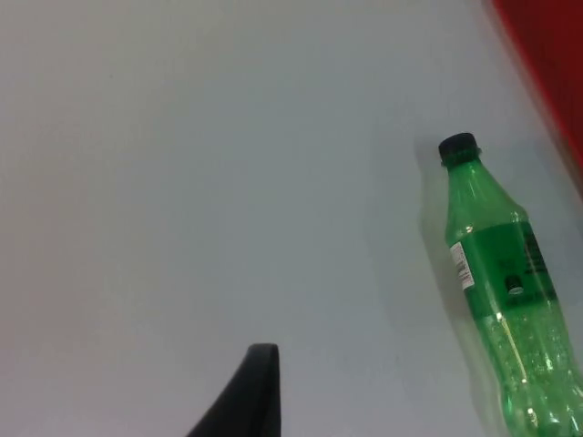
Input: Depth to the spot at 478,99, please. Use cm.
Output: 50.5
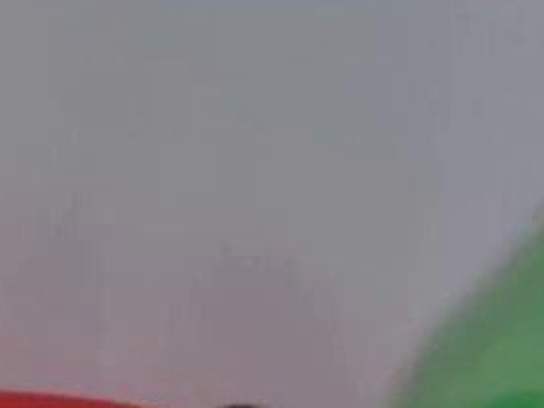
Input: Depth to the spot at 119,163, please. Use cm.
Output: 30.2
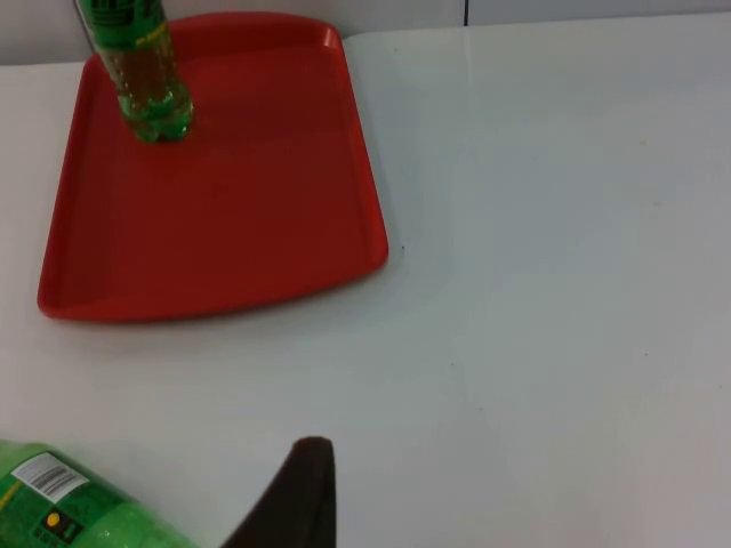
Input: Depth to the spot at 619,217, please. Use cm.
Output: 53.2
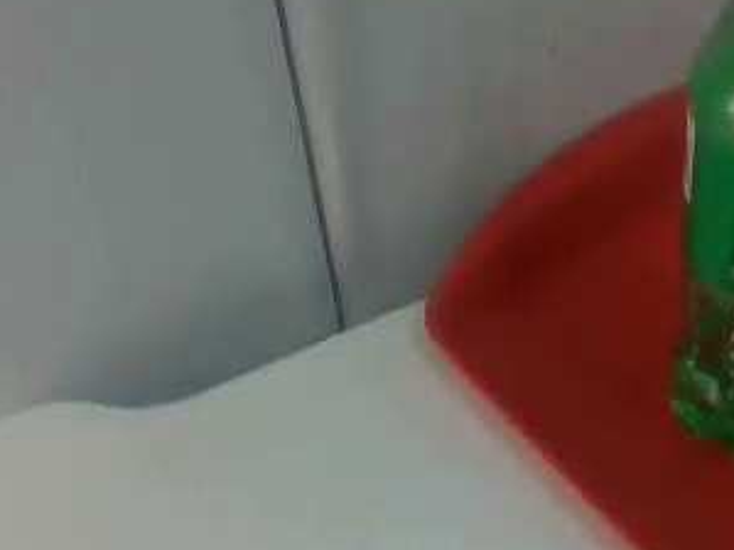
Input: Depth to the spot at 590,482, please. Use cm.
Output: 55.6
